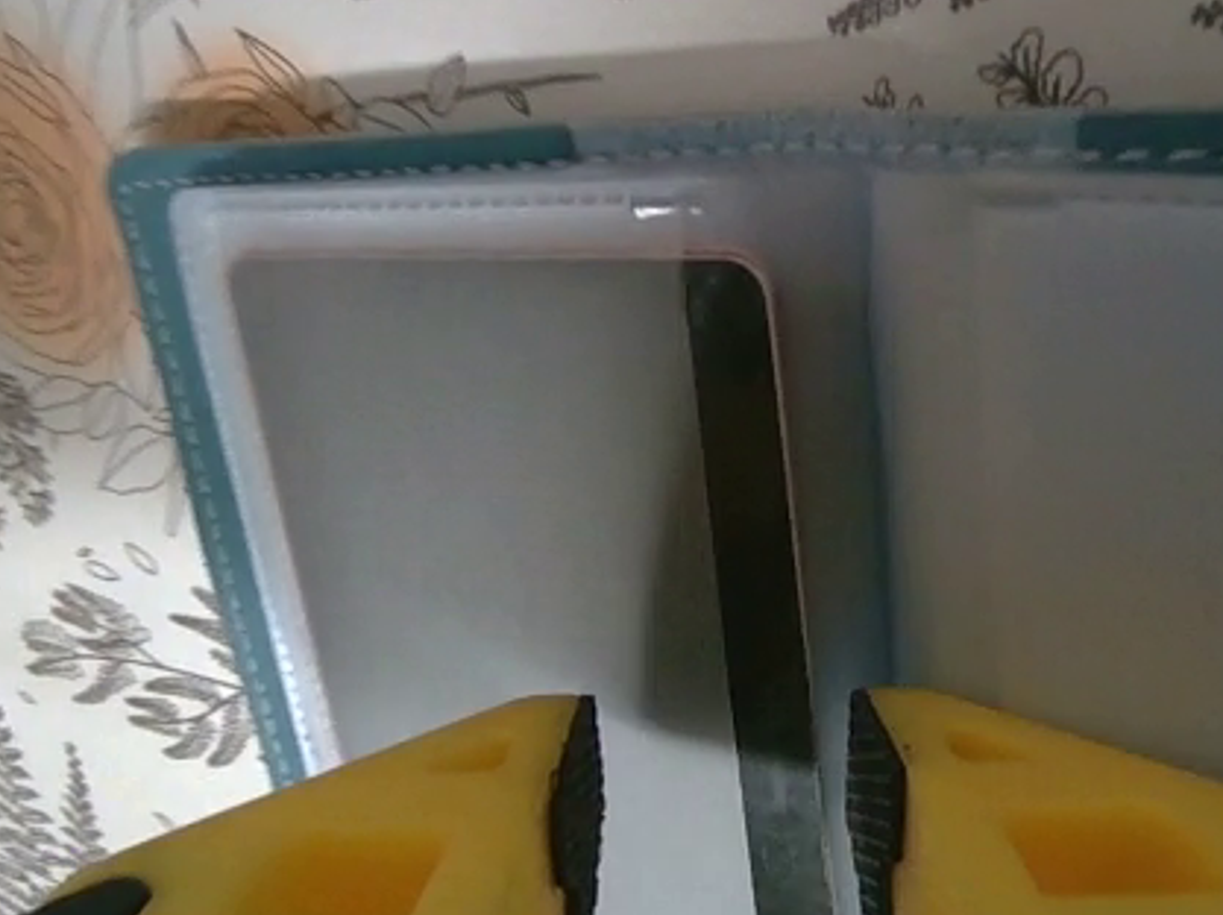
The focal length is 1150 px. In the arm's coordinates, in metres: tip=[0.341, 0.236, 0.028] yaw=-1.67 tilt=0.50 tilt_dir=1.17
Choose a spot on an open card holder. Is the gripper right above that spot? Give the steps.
Open card holder: at (209, 488)
Spot straight below the gripper: (729, 739)
Offset right in the image: about -0.064 m
Offset up in the image: about 0.009 m
Image right, in the arm's axes = (cos(yaw), sin(yaw)) = (cos(-1.67), sin(-1.67)) = (-0.099, -0.995)
Image up, in the arm's axes = (-sin(yaw), cos(yaw)) = (0.995, -0.099)
Move = offset right * image right + offset up * image up = -0.064 * (-0.099, -0.995) + 0.009 * (0.995, -0.099) = (0.015, 0.063) m
Target = tip + move = (0.341, 0.236) + (0.015, 0.063) = (0.356, 0.299) m
Length of the move = sqrt(0.015^2 + 0.063^2) = 0.065 m
Lined up (within 0.02 m)? 0.065 >= 0.02, so no
